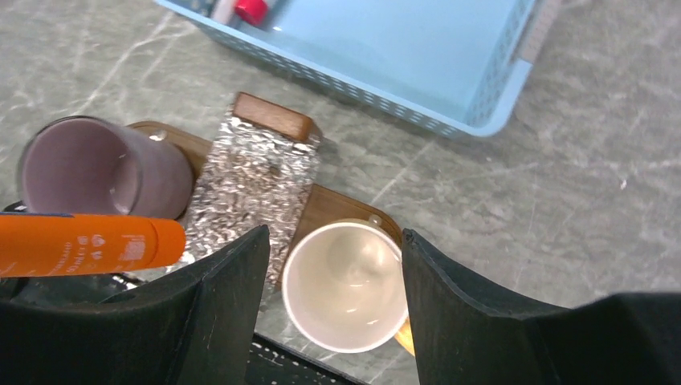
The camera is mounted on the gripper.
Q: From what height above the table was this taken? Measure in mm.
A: 344 millimeters.
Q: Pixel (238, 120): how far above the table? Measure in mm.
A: 91 millimeters.
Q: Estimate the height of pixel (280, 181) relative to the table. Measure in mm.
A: 86 millimeters.
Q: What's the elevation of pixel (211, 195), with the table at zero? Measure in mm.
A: 85 millimeters.
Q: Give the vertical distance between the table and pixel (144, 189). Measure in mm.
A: 109 millimeters.
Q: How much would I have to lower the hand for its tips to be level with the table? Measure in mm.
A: 195 millimeters.
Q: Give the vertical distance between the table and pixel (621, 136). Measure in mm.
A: 0 millimeters.
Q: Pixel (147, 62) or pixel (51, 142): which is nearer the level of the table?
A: Pixel (147, 62).
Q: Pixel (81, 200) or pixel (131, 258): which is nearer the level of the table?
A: Pixel (81, 200).
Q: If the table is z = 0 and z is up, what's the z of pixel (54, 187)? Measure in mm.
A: 95 millimeters.
